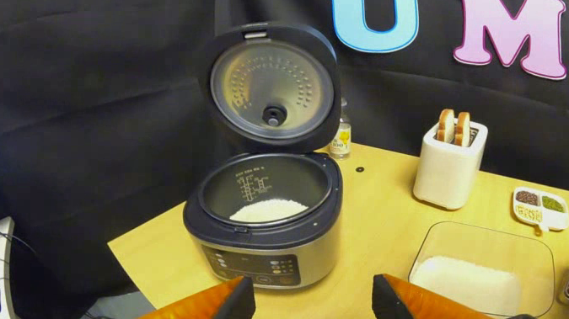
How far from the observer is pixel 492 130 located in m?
0.583

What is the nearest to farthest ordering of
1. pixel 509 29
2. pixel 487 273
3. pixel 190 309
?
pixel 190 309 → pixel 487 273 → pixel 509 29

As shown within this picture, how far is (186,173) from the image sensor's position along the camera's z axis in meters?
1.080

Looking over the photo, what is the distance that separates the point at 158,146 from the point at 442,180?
0.948 metres

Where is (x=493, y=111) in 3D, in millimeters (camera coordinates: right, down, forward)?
(567, -151, 563)

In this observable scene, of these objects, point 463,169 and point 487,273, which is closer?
point 487,273

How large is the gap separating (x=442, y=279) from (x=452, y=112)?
395mm

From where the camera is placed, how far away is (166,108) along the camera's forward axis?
3.129ft

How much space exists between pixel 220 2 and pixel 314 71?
37.20 inches

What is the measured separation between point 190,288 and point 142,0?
3.426 ft

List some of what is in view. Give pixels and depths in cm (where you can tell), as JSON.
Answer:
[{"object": "small bottle", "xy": [342, 135]}, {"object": "white toaster", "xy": [450, 165], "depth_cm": 44.8}, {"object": "rice cooker", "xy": [267, 228], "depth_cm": 31.4}]

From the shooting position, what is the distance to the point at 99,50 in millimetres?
681

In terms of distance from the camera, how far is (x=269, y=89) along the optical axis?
0.423 m

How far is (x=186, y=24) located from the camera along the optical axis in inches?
35.88

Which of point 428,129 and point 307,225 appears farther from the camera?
point 428,129

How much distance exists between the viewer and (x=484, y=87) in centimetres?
56.1

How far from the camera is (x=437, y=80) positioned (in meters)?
0.646

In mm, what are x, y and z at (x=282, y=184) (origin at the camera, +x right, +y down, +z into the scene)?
(-4, 54, 505)
